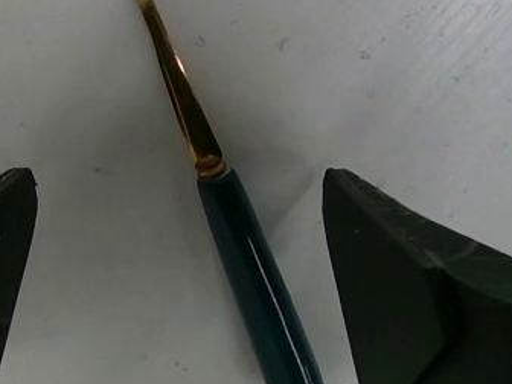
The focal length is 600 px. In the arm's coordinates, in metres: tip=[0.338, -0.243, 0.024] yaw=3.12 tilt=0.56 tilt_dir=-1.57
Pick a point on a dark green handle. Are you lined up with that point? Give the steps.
Dark green handle: at (279, 343)
Spot straight below the gripper: (176, 168)
Error right in the picture ~ 0.028 m
Error up in the picture ~ -0.049 m
Picture right, in the arm's axes = (cos(yaw), sin(yaw)) = (cos(3.12), sin(3.12)) = (-1.000, 0.022)
Picture up, in the arm's axes = (-sin(yaw), cos(yaw)) = (-0.022, -1.000)
Move = error right * picture right + error up * picture up = 0.028 * (-1.000, 0.022) + (-0.049) * (-0.022, -1.000) = (-0.027, 0.050) m
New position = tip + move = (0.338, -0.243) + (-0.027, 0.050) = (0.311, -0.193) m
Distance to move = sqrt((-0.027)**2 + 0.050**2) = 0.057 m
Lined up (within 0.02 m)? 0.057 >= 0.02, so no
